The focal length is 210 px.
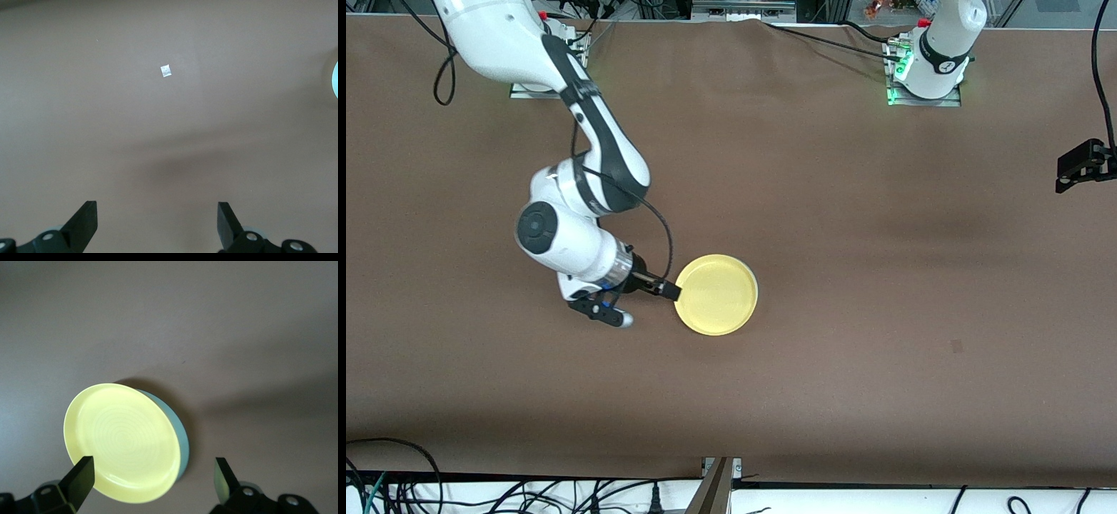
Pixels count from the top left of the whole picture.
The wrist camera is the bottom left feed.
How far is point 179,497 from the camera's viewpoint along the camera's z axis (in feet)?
1.05

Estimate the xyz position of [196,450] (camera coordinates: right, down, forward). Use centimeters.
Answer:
(3.7, 9.0, 29.2)

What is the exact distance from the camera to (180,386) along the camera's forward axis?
0.910ft

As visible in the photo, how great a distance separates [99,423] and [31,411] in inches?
6.70

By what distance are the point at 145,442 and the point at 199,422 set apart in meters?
0.08

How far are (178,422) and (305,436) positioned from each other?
15.7cm

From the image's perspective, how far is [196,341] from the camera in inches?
10.15

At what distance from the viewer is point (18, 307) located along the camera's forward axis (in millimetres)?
327

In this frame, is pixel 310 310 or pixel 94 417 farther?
pixel 94 417

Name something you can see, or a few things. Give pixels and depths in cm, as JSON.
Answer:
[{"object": "green plate", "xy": [182, 439], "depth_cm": 27.8}, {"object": "yellow plate", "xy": [122, 440], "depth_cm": 29.5}]

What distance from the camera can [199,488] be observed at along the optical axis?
305 millimetres

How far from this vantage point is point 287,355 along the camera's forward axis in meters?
0.23

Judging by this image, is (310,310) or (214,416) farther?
(214,416)

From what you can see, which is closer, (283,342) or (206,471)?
(283,342)

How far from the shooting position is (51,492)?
0.343 ft

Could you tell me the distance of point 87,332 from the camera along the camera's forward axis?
0.30m

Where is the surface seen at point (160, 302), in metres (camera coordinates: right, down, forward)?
(-0.013, -0.109, 0.260)

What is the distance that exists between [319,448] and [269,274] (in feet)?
0.69
